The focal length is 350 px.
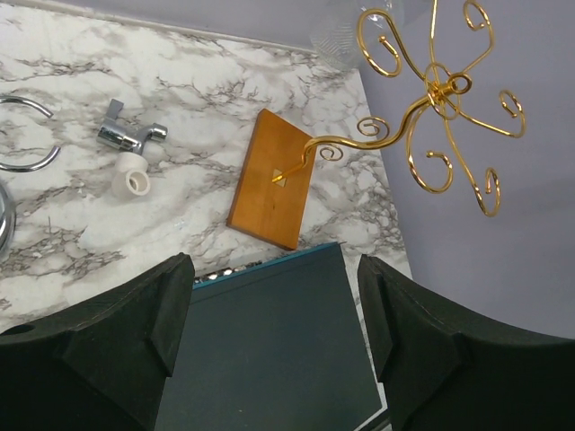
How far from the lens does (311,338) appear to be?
53.3 cm

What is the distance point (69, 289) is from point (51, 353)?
0.407 meters

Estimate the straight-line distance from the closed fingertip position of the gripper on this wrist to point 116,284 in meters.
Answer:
0.358

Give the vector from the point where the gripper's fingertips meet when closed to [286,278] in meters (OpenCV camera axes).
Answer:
(0.000, 0.069, 0.377)

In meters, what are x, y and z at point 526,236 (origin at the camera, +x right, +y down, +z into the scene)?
(0.414, 0.029, 0.611)

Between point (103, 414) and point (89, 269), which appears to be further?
point (89, 269)

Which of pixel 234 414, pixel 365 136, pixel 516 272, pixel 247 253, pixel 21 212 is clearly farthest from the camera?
pixel 365 136

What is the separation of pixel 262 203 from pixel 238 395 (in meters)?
0.274

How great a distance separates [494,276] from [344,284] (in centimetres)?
30.5

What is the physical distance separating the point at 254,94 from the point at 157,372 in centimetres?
56.6

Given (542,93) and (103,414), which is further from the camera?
(542,93)

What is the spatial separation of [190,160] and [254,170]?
99 mm

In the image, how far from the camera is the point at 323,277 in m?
0.568

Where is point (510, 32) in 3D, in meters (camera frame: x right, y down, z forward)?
(0.368, -0.313, 0.583)

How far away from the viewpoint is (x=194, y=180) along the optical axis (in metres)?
0.518

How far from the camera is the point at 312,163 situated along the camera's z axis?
631 millimetres

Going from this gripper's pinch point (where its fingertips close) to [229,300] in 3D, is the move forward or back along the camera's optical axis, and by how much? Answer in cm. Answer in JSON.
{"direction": "forward", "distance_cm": 31.9}

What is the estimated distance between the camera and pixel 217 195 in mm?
535

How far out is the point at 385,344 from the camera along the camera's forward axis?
110 millimetres

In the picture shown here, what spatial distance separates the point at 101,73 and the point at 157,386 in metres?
0.485

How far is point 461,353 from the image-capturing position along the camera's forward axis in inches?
2.42

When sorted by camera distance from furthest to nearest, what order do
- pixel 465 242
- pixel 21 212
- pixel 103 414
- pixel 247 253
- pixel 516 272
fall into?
pixel 465 242 > pixel 516 272 > pixel 247 253 > pixel 21 212 > pixel 103 414

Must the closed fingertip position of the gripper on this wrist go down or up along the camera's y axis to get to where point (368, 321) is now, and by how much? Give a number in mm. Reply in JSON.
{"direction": "down", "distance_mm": 20}

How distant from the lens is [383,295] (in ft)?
0.370

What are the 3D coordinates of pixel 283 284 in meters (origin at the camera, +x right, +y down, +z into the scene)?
(-0.011, 0.095, 0.522)

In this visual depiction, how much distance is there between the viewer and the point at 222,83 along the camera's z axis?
57.6 cm

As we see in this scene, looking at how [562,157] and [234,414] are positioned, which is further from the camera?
[562,157]
